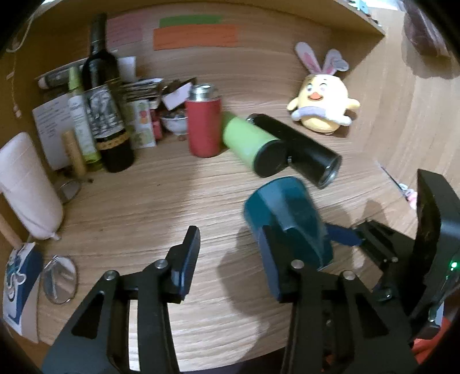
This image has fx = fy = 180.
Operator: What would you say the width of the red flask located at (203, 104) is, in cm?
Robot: 5.7
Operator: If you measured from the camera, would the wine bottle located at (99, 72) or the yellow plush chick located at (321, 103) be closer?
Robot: wine bottle
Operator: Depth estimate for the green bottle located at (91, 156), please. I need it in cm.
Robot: 26.1
